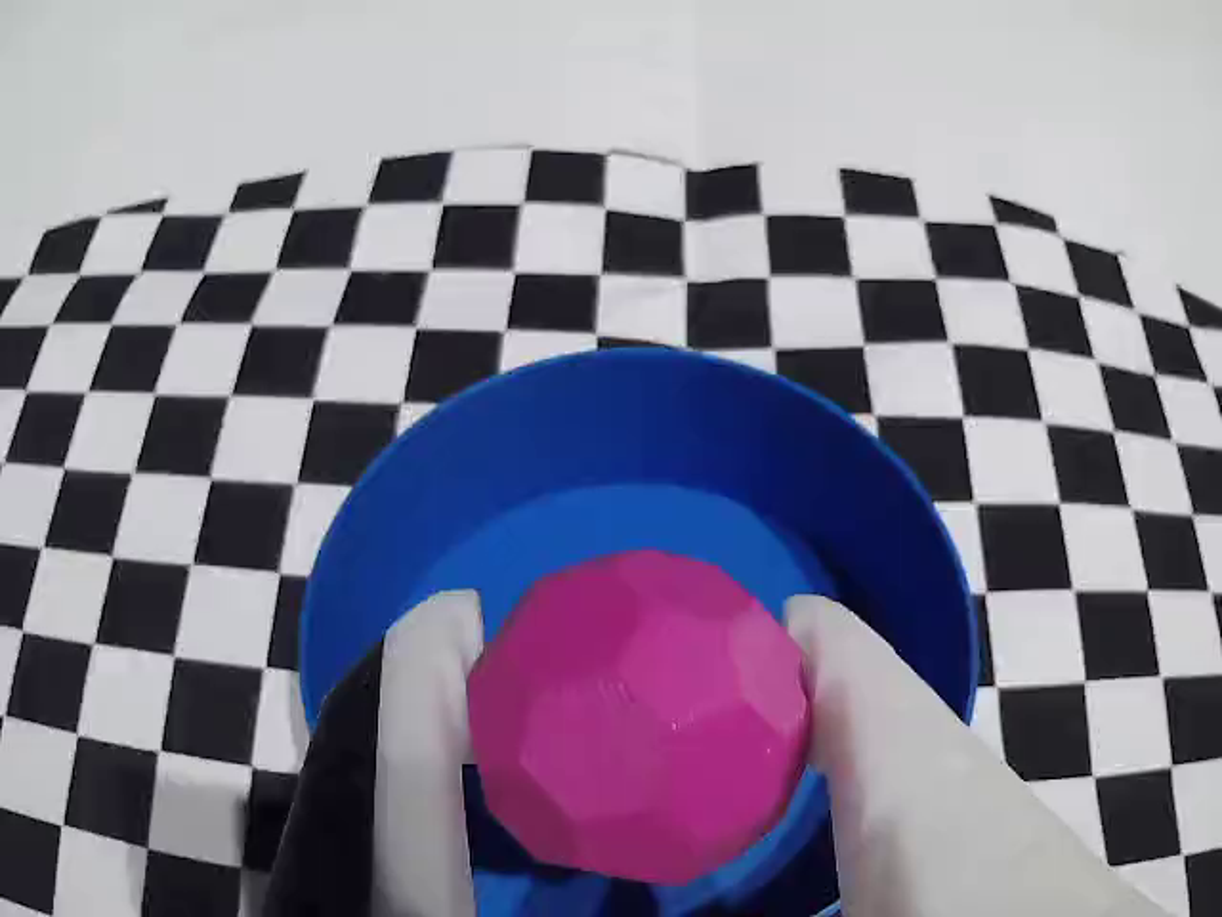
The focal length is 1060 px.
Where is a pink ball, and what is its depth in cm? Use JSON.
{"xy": [638, 702], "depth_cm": 9.2}
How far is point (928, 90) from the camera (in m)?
0.294
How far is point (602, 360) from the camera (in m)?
0.175
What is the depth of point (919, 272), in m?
0.246
